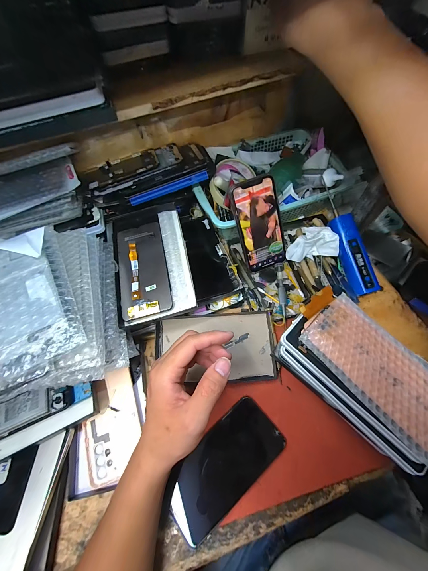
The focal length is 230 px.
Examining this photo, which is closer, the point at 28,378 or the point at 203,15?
the point at 28,378

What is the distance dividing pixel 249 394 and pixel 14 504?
303mm

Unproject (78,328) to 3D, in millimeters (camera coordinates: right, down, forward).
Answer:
(-136, 43, 230)

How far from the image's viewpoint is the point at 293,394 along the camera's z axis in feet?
1.040

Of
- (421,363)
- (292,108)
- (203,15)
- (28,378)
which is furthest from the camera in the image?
(292,108)

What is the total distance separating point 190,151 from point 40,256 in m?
0.294

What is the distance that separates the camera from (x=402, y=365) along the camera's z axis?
0.259 m

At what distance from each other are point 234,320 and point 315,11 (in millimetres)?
338

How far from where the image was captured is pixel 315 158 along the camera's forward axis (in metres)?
0.434

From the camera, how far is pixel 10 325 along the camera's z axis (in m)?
0.230

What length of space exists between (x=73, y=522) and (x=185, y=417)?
22.7 cm

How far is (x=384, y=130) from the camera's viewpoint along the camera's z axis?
0.207 metres

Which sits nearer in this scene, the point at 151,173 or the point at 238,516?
the point at 238,516

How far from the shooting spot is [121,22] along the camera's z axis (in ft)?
0.960

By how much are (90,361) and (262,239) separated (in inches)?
11.83

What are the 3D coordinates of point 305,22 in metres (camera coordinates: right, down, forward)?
(0.084, -0.243, 0.211)

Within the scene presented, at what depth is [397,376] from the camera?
0.833 ft

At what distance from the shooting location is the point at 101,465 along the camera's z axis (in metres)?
0.293

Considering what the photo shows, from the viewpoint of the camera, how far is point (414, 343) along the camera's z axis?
343 millimetres

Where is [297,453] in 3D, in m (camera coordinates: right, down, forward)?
(0.105, 0.210, 0.287)

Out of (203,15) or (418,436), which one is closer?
(418,436)

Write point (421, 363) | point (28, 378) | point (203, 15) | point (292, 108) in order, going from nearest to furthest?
1. point (28, 378)
2. point (421, 363)
3. point (203, 15)
4. point (292, 108)

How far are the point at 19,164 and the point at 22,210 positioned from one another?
6.4 cm
